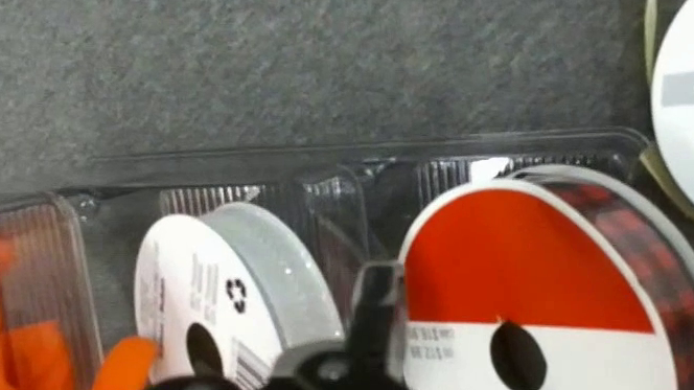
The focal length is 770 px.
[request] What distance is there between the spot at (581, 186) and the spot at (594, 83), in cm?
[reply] Around 5.5 centimeters
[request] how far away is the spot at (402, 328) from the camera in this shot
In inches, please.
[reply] Around 5.8 inches
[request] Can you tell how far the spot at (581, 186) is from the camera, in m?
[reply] Around 0.180 meters
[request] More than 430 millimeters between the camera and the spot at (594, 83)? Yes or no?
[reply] No
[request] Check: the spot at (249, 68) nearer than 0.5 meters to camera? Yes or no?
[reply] Yes
